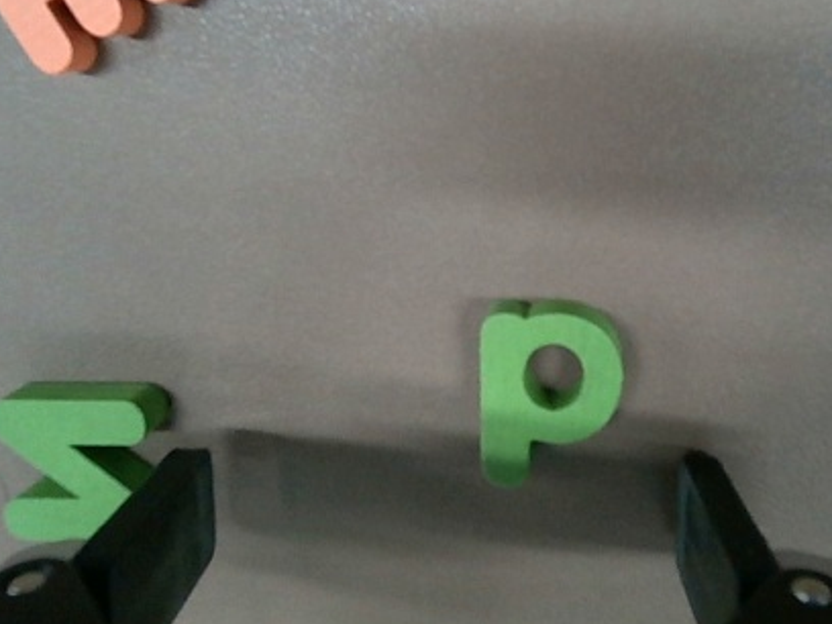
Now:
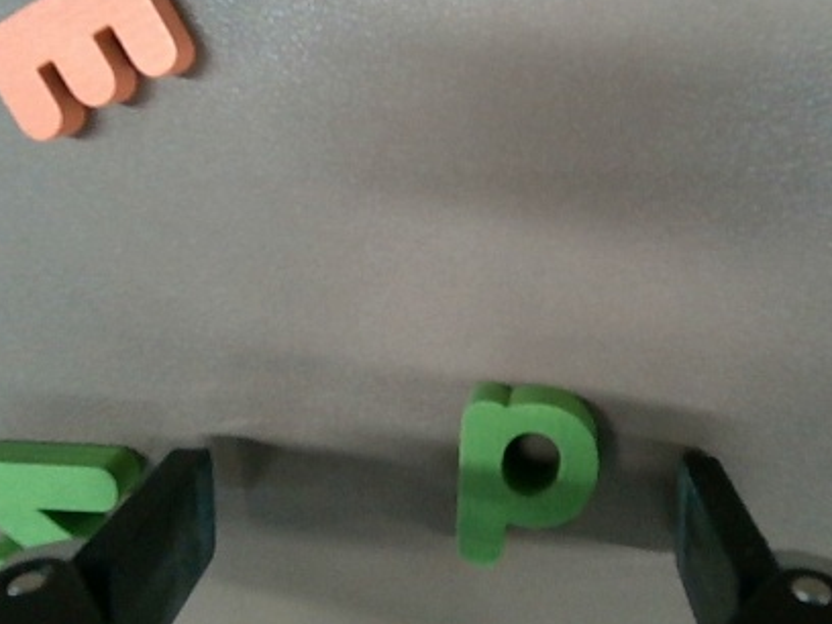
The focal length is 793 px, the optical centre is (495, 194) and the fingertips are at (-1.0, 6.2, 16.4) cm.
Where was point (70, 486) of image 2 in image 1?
[100, 420]
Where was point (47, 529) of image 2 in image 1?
[80, 466]
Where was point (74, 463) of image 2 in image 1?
[103, 398]
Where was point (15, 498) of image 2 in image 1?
[48, 435]
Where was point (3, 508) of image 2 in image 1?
[37, 446]
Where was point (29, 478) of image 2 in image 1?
[61, 414]
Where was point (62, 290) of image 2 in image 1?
[82, 228]
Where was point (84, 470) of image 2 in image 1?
[113, 404]
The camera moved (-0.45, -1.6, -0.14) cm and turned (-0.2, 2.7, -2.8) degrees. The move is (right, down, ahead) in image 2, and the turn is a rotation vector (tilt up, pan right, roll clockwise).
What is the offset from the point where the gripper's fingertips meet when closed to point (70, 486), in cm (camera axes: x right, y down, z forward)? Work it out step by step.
Same point in image 1: (100, 420)
Lens distortion: small
Without the rotation = (100, 420) rotated by (0.2, -2.7, 2.8) degrees = (42, 402)
Shift in y = 402 - 486 = -84 px
Pixels from centre = 402 - 194 = 208 px
Depth = (focal length * move down - pixels from centre * move ahead) / shift = (793 * (-1.6) - 208 * (-0.14)) / (-84) = (-1268.8 - (-29.12)) / (-84) = -1239.68 / (-84) = 14.8 cm
Right of the camera = (x - centre x) * depth / focal length = (70 - 495) * 14.8 / 793 = -7.9 cm
Down from the camera = (y - centre y) * depth / focal length = (486 - 194) * 14.8 / 793 = 5.4 cm
From the fingertips = (right, down, depth) - fingertips = (-7.9, 5.4, 14.8) - (-1.0, 6.2, 16.4) = (-6.9, -0.8, -1.6) cm
Is that point where the fingertips would close? no
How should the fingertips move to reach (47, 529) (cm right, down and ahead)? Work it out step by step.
Same point in image 1: (80, 466)
Lens distortion: small
Without the rotation = (80, 466) rotated by (0.2, -2.7, 2.8) degrees = (18, 448)
Shift in y = 448 - 529 = -81 px
Pixels from centre = 448 - 194 = 254 px
Depth = (focal length * move down - pixels from centre * move ahead) / shift = (793 * (-1.6) - 254 * (-0.14)) / (-81) = (-1268.8 - (-35.56)) / (-81) = -1233.24 / (-81) = 15.2 cm
Right of the camera = (x - centre x) * depth / focal length = (47 - 495) * 15.2 / 793 = -8.6 cm
Down from the camera = (y - centre y) * depth / focal length = (529 - 194) * 15.2 / 793 = 6.4 cm
From the fingertips = (right, down, depth) - fingertips = (-8.6, 6.4, 15.2) - (-1.0, 6.2, 16.4) = (-7.6, 0.2, -1.2) cm
Is that point where the fingertips would close? no
